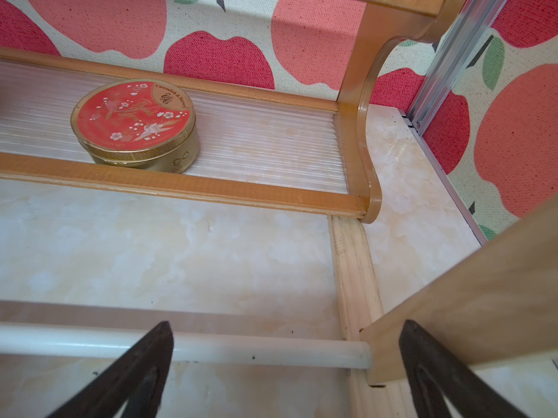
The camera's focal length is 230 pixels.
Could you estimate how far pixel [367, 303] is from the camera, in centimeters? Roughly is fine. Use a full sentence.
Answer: In camera coordinates, pixel [367, 303] has a depth of 18 cm.
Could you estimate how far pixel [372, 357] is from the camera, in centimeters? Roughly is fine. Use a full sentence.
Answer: In camera coordinates, pixel [372, 357] has a depth of 14 cm.
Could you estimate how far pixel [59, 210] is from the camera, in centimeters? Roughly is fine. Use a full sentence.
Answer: In camera coordinates, pixel [59, 210] has a depth of 20 cm.
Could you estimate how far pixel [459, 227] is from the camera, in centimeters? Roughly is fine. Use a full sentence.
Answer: In camera coordinates, pixel [459, 227] has a depth of 26 cm.
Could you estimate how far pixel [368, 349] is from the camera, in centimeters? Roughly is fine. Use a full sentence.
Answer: In camera coordinates, pixel [368, 349] has a depth of 14 cm.
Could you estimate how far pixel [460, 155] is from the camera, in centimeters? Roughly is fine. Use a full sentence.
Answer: In camera coordinates, pixel [460, 155] has a depth of 38 cm.
